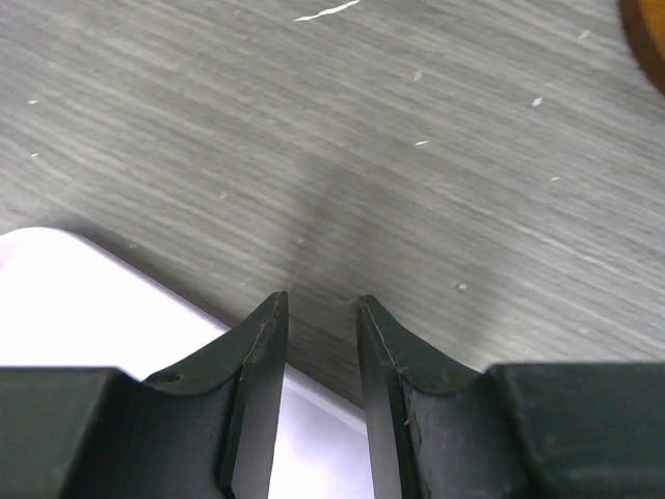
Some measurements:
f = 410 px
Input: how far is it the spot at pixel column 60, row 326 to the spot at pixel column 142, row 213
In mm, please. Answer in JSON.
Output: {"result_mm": 58}
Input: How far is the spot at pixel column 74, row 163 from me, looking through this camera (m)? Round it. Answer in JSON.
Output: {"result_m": 0.17}
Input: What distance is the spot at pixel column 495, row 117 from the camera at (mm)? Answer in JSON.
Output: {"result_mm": 145}
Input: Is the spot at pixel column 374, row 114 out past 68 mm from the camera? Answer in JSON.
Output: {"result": true}
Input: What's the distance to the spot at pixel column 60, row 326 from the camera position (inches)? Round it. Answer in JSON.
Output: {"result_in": 6}
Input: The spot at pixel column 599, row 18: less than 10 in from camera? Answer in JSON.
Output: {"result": true}
